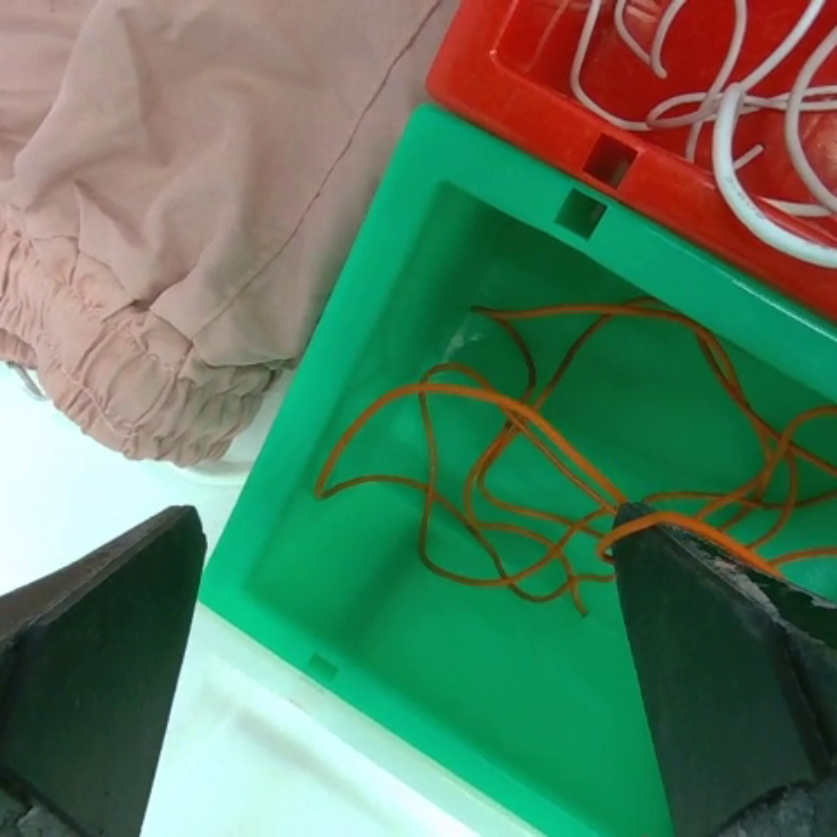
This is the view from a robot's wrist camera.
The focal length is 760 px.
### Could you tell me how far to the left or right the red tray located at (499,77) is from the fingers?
0.7 in to the right

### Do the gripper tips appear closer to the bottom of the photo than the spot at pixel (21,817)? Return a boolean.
False

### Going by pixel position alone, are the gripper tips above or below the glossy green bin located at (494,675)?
Above

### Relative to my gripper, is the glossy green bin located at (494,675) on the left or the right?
Right

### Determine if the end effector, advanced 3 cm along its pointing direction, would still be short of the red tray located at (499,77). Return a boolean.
True

